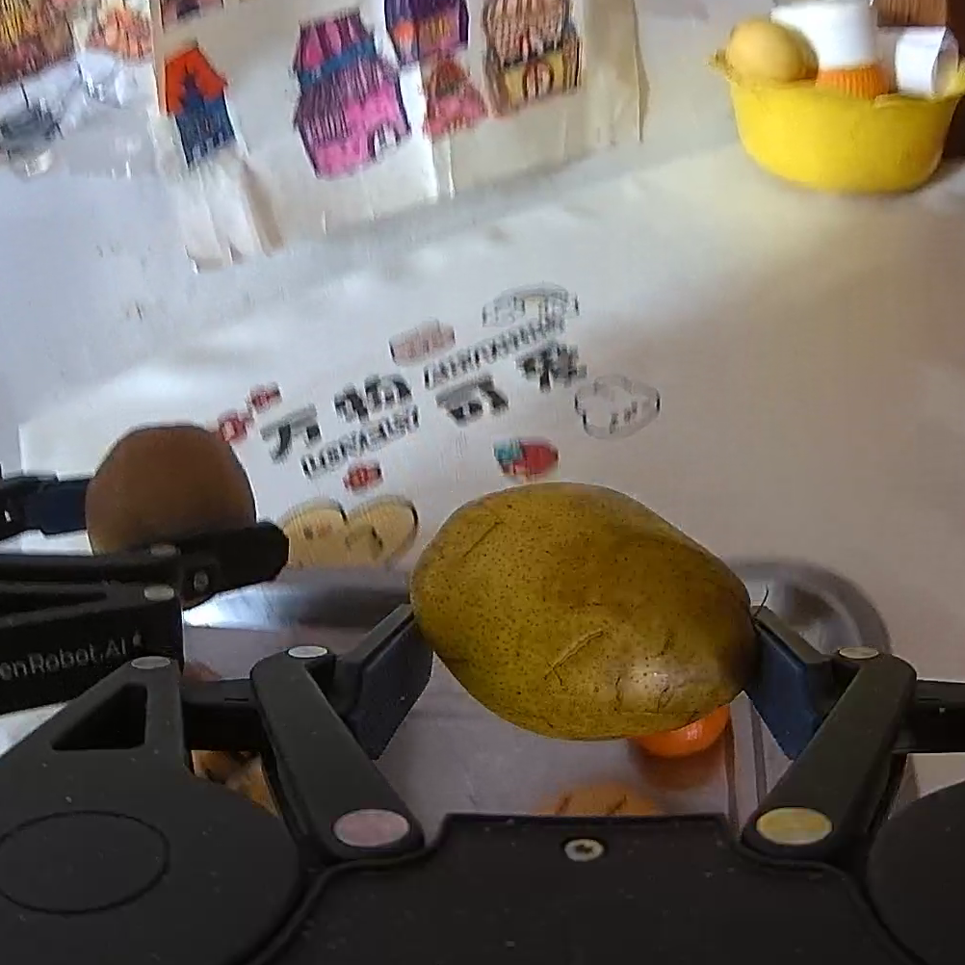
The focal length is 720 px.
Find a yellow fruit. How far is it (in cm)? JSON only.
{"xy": [573, 611], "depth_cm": 11.5}
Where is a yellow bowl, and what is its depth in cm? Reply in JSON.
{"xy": [819, 137], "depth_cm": 46.6}
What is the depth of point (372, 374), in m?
0.401
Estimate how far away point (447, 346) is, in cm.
41.4
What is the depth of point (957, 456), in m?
0.303
